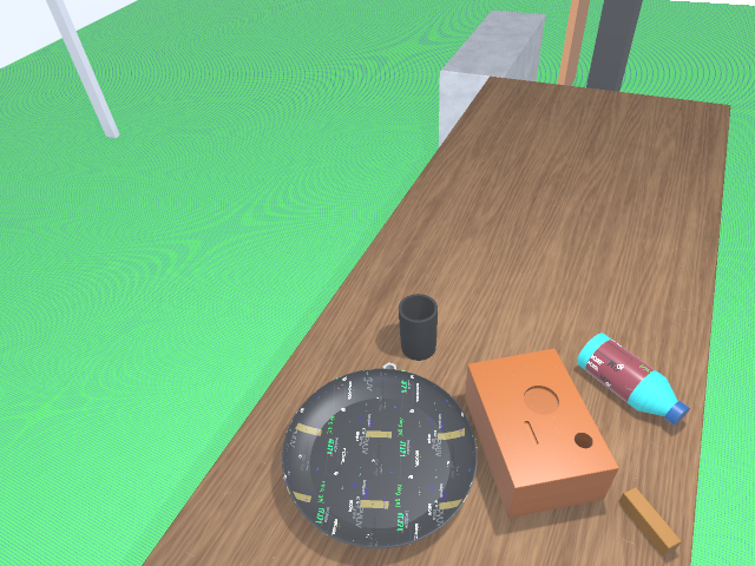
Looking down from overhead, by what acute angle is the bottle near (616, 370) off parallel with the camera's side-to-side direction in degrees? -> 54°
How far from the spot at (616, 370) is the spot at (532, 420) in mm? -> 161 millimetres
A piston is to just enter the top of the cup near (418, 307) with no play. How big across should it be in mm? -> 48 millimetres
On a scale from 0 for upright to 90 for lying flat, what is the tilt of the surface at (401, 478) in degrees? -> 90°
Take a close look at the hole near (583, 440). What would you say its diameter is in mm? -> 21 millimetres
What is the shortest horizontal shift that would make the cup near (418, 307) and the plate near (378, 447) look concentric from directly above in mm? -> 196 millimetres
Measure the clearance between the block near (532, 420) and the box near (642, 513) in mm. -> 16 millimetres
